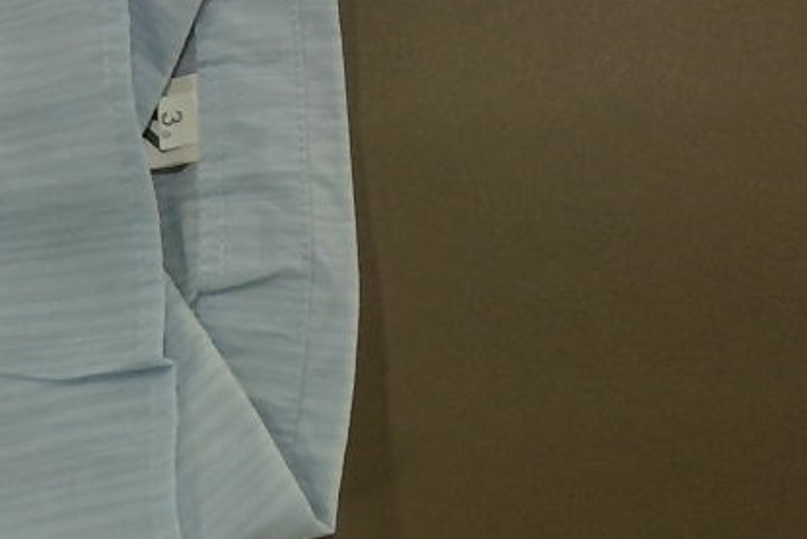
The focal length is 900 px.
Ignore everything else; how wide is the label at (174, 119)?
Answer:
~0.5 inches
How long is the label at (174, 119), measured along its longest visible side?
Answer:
~0.9 inches
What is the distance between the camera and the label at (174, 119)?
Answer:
~9.8 inches
